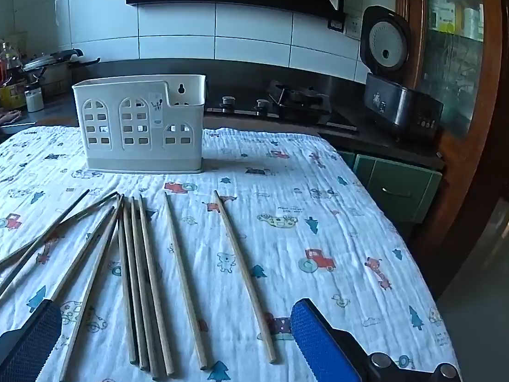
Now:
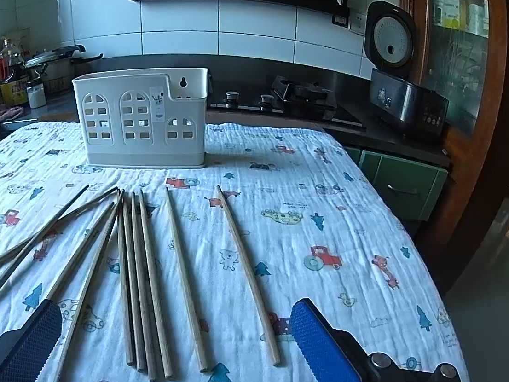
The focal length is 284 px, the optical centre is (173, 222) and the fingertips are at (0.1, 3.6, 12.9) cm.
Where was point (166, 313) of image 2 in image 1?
[167, 314]
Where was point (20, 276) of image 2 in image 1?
[23, 279]
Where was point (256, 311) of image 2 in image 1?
[252, 311]
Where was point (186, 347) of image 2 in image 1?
[186, 346]
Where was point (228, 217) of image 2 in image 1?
[225, 221]
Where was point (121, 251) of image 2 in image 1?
[122, 254]
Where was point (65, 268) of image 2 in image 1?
[68, 271]
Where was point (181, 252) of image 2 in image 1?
[180, 255]
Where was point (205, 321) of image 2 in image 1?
[204, 321]
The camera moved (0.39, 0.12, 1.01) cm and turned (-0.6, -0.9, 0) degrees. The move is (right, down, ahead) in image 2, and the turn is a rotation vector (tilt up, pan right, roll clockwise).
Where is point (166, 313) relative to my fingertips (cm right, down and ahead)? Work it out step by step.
In image 1: (167, 314)
Lens distortion: small
With the camera's turn undone = (167, 314) rotated by (0.6, 0.9, 0) degrees = (171, 311)
Disparity in x = 171 - 166 = 5 px, too small to triangulate
Depth by eye ≈ 22.2 cm
Right of the camera ≈ -0.5 cm
Down from the camera ≈ 7.3 cm
Offset = (right, down, depth) - fingertips = (-0.5, 7.3, 22.2) - (0.1, 3.6, 12.9) = (-0.6, 3.7, 9.3) cm
Between the fingers? no
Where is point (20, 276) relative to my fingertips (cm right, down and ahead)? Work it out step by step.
In image 1: (23, 279)
Lens distortion: too large to triangulate
Depth by eye ≈ 25.4 cm
Right of the camera ≈ -15.4 cm
Down from the camera ≈ 5.4 cm
Offset = (right, down, depth) - fingertips = (-15.4, 5.4, 25.4) - (0.1, 3.6, 12.9) = (-15.5, 1.8, 12.5) cm
Between the fingers? no
